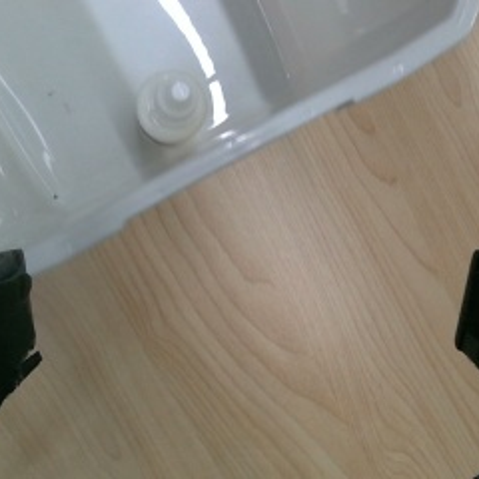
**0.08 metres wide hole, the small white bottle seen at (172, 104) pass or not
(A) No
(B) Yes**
B

